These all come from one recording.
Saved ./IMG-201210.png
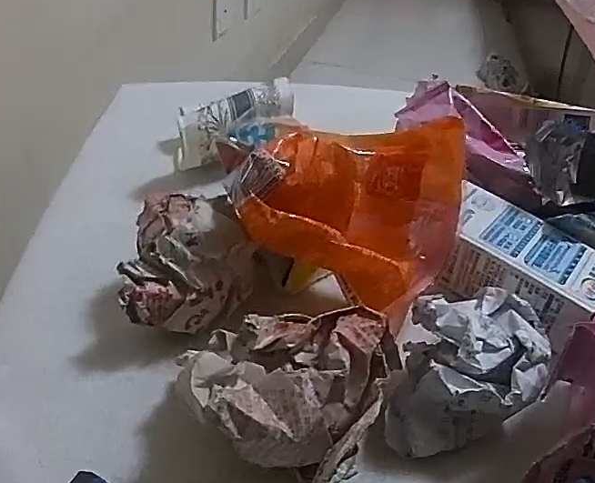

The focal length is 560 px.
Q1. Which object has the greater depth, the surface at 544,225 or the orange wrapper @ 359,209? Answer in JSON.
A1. {"answer": "surface at 544,225"}

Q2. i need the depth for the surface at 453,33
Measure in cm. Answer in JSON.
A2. {"answer_cm": 199.7}

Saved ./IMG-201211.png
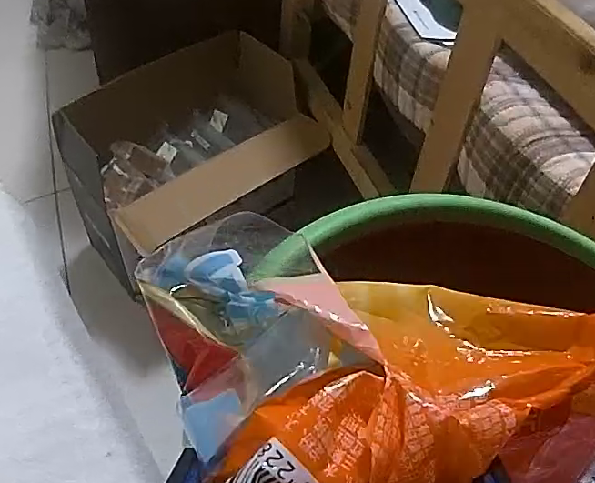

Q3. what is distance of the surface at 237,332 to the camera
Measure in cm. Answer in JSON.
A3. {"answer_cm": 11.3}

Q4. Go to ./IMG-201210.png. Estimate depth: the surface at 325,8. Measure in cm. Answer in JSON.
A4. {"answer_cm": 186.7}

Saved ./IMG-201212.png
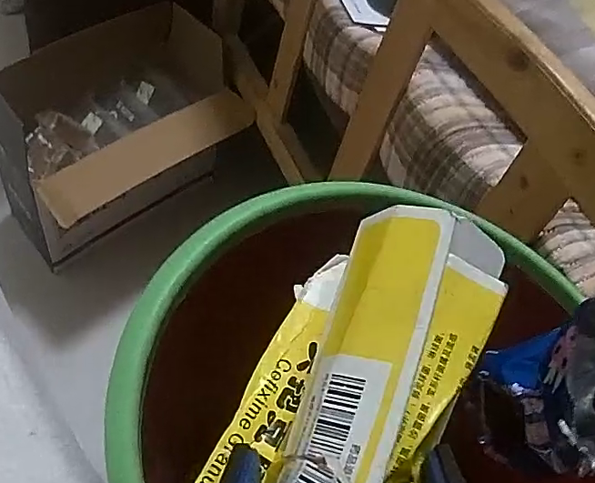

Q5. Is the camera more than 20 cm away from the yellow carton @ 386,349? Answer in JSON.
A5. {"answer": false}

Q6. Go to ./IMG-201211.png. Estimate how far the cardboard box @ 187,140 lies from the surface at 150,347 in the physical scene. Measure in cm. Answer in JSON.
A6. {"answer_cm": 28.9}

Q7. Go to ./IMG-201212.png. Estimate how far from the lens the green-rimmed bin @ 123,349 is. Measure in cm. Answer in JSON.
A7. {"answer_cm": 19.1}

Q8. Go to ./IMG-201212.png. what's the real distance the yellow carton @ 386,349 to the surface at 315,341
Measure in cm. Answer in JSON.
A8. {"answer_cm": 2.9}

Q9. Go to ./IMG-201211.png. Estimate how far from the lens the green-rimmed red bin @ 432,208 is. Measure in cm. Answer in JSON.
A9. {"answer_cm": 24.8}

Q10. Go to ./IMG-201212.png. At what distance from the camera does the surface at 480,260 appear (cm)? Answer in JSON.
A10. {"answer_cm": 13.0}

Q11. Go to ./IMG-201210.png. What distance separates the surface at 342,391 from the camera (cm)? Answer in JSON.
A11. {"answer_cm": 19.2}

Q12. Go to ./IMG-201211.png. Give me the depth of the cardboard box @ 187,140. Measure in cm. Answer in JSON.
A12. {"answer_cm": 76.7}

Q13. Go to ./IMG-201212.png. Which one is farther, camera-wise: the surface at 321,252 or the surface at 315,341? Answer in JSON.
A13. {"answer": "surface at 321,252"}

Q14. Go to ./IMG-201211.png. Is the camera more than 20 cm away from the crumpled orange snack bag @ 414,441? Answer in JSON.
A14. {"answer": false}

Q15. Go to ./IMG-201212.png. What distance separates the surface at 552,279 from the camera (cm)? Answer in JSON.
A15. {"answer_cm": 26.1}

